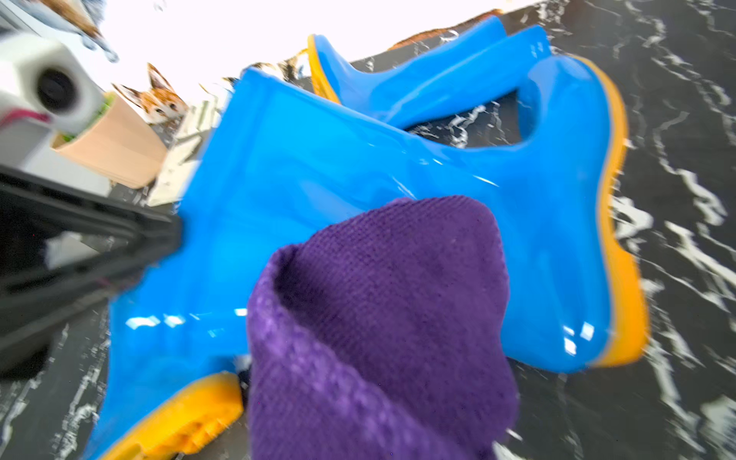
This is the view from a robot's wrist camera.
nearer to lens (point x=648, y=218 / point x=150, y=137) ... point x=648, y=218
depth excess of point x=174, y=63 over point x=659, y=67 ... 27.7cm
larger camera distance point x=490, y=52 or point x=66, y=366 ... point x=66, y=366
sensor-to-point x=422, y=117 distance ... 32.4cm
